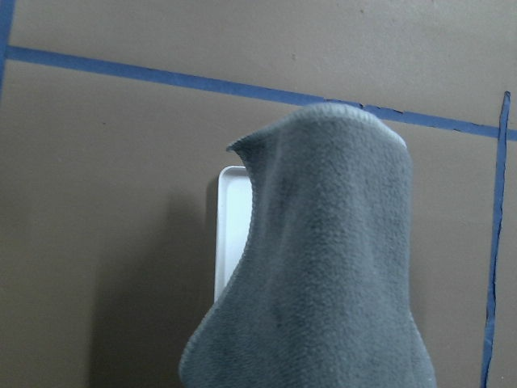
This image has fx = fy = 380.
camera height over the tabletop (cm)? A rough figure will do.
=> 28
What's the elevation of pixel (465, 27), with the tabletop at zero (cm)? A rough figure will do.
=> 0
